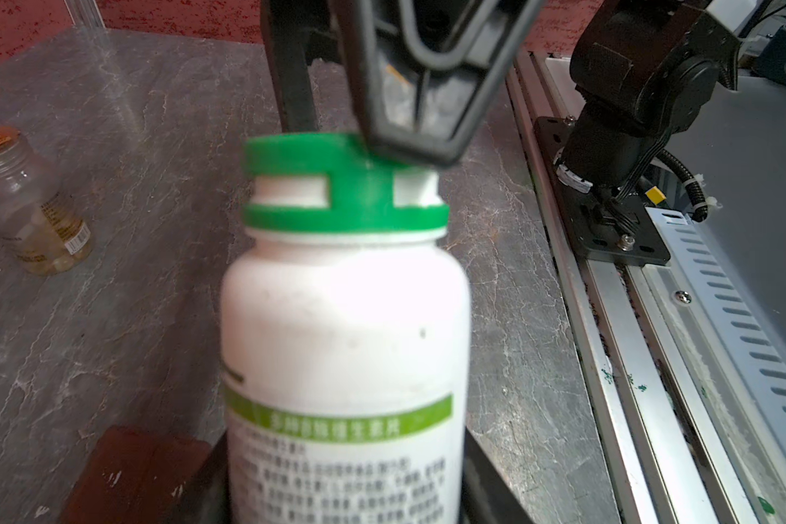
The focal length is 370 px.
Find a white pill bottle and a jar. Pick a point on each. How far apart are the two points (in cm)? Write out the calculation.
White pill bottle: at (346, 302), depth ≈ 5.5 cm
Jar: at (11, 182), depth ≈ 23.3 cm
Difference across the image ≈ 21.4 cm
Depth difference = 23.3 - 5.5 = 17.8 cm
Straight-line distance = sqrt(difference across the image^2 + depth difference^2) = sqrt(21.4^2 + 17.8^2) = 27.8 cm
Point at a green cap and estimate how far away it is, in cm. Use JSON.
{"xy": [288, 155], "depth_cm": 5.8}
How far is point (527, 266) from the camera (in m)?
0.295
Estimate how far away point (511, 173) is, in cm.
37.6
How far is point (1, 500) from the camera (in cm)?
18.6
